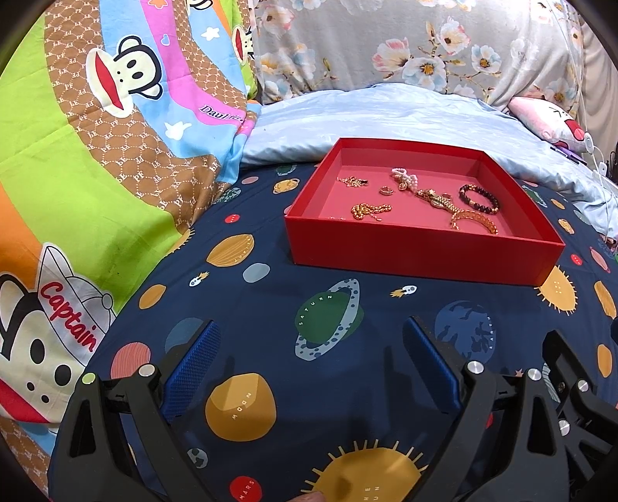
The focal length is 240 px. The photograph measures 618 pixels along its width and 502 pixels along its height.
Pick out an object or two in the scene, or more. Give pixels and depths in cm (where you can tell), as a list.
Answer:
- cartoon-monkey blanket (96, 154)
- small ring (386, 191)
- shallow red box (418, 251): 15.9 cm
- gold link bracelet (474, 223)
- gold chain (368, 210)
- dark bead bracelet (479, 199)

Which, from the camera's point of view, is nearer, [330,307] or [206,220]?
[330,307]

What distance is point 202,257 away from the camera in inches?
9.27

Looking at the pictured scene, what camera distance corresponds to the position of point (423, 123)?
1.511 ft

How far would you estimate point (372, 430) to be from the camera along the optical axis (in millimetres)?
100

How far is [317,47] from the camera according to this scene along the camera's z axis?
78.5 cm

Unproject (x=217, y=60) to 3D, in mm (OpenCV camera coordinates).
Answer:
(-276, -574, 509)

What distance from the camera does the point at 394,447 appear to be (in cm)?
8.9

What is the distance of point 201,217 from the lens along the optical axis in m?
0.312

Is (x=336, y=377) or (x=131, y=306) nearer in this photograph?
(x=336, y=377)

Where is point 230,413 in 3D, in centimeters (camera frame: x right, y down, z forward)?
(-4.7, 9.8, 11.4)

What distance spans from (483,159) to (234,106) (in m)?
0.566

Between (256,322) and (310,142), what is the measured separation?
315 millimetres

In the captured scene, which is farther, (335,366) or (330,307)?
(330,307)

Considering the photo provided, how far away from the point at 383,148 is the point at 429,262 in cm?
24.0

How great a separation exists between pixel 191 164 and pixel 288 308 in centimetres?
30.4

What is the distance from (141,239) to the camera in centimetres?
22.2

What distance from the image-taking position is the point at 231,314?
0.570ft
